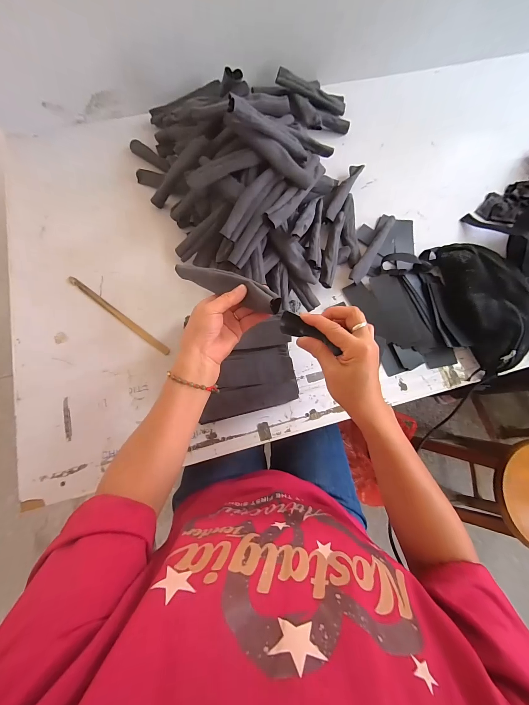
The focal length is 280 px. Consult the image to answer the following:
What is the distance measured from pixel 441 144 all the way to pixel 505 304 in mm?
489

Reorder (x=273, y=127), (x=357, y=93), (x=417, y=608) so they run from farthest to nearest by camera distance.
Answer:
(x=357, y=93), (x=273, y=127), (x=417, y=608)

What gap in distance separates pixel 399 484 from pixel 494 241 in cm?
65.5

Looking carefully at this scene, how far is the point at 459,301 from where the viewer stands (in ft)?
1.959

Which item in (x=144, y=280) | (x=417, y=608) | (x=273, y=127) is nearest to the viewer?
(x=417, y=608)

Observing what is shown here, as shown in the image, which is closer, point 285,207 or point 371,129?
point 285,207

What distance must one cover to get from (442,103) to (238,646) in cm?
115.8

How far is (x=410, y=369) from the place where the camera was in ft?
1.845

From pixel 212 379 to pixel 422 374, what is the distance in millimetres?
438

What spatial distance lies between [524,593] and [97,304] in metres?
1.995

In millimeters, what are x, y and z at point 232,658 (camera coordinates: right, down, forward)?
(-22, 209, 190)

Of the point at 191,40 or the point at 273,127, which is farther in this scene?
the point at 191,40

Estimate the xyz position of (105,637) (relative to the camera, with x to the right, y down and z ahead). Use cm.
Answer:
(-11.2, 20.0, 19.6)

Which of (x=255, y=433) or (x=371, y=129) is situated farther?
(x=371, y=129)

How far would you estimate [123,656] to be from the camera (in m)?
0.180

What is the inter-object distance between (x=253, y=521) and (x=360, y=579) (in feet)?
0.396

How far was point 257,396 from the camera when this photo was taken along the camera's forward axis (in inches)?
19.26

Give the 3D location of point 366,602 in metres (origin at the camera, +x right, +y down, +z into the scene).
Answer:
(0.086, 0.212, 0.236)

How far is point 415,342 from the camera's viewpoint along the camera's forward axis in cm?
57.1

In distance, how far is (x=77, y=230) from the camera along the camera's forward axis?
622mm

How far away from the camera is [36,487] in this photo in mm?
486

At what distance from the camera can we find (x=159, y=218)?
64.9cm

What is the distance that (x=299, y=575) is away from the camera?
0.827 feet
